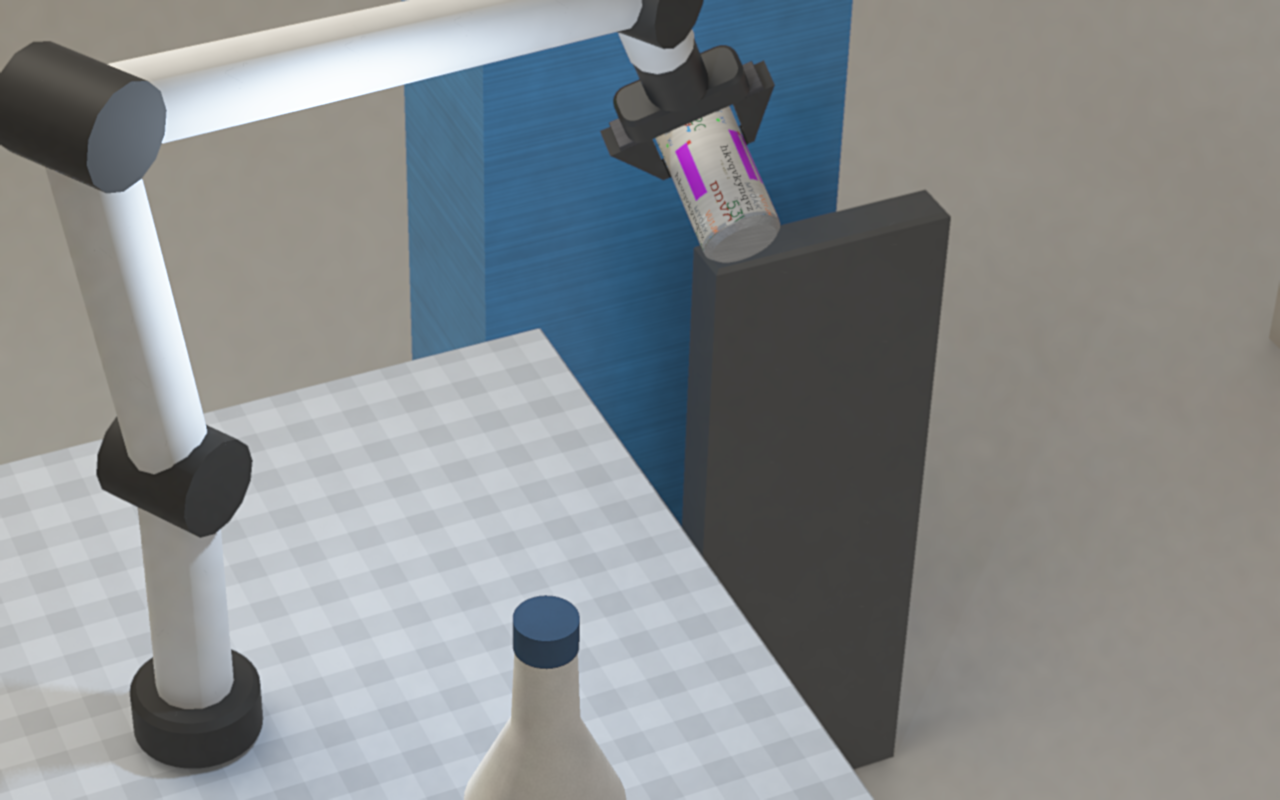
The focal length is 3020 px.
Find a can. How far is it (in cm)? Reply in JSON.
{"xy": [720, 187], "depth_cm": 195.4}
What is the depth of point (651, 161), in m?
1.953
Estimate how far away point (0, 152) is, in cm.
384.4
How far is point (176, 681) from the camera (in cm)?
165.3
